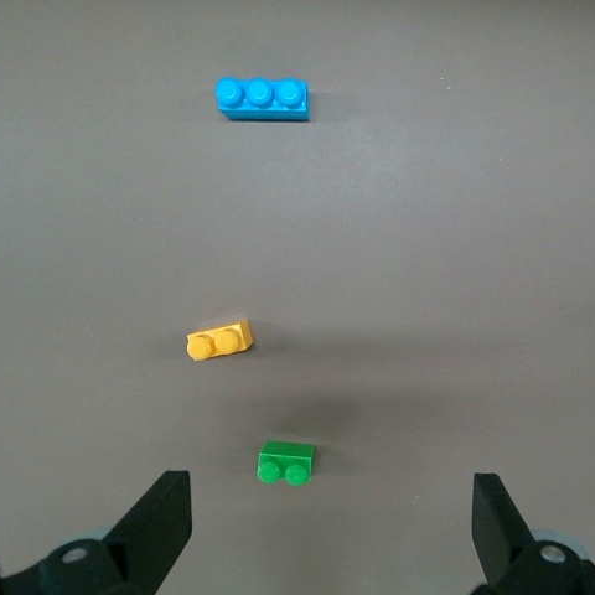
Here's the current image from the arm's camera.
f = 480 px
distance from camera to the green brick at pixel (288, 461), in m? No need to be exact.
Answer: 0.56 m
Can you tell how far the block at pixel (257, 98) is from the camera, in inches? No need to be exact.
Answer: 20 in
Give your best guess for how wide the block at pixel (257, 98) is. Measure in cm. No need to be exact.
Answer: 5 cm
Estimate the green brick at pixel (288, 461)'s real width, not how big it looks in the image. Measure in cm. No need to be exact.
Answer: 6 cm
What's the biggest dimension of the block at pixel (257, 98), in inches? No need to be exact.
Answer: 4 in
